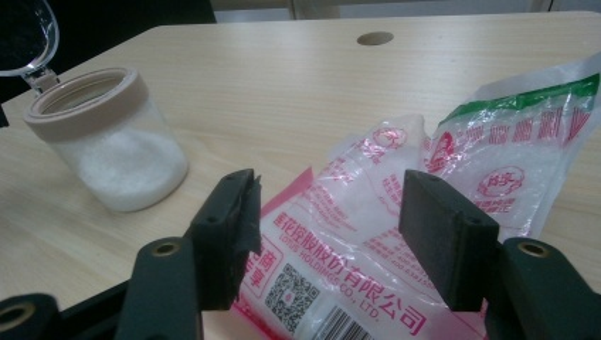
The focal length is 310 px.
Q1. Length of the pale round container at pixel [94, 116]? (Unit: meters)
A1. about 0.112 m

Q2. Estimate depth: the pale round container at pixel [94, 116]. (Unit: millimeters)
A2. about 194 mm

